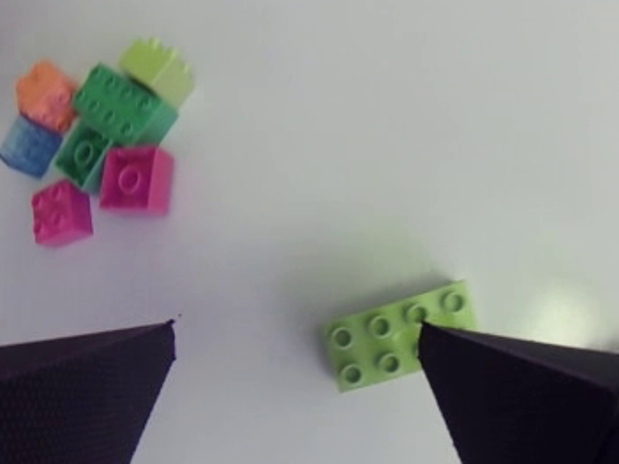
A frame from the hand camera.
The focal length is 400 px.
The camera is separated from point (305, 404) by 17.5 cm.
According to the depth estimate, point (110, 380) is 7.3 cm from the camera.
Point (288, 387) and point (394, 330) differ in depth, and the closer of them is point (394, 330).
